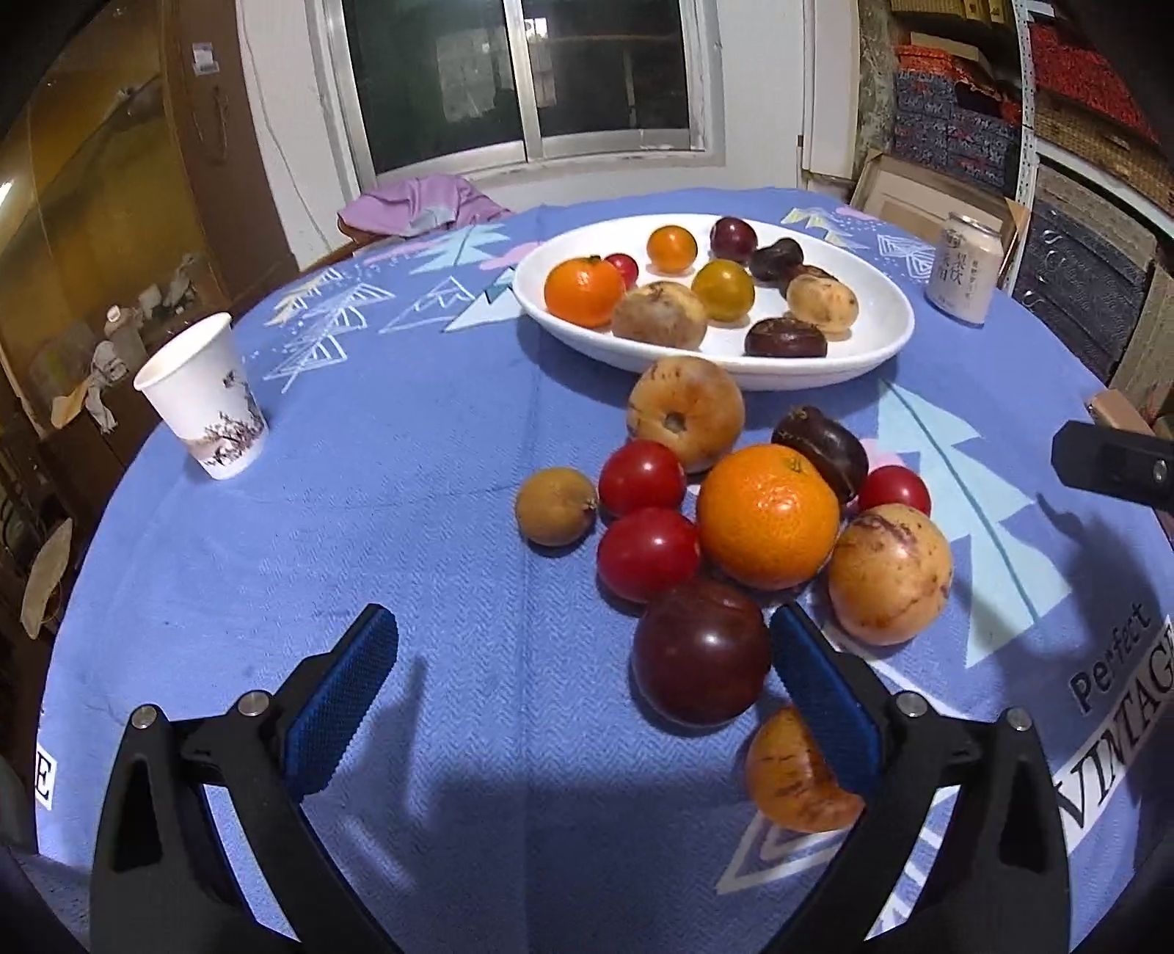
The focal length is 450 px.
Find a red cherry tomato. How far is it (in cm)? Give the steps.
Position in the image: (650, 551)
Edge pixels: (600, 578), (693, 527)
Size in the image = √((693 - 600)² + (578 - 527)²) = 106 px
True size ≈ 3.2 cm
Distance from the camera = focal length · true size / size in the image = 450 · 3.2 / 106 = 13.6 cm
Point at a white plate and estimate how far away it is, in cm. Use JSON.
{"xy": [882, 329], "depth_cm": 22.1}
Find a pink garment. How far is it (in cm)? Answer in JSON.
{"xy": [409, 207], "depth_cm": 87.9}
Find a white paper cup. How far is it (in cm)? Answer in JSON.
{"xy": [210, 409], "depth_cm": 18.6}
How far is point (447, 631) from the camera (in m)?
0.14
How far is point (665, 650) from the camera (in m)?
0.10
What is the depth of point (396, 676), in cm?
13.2
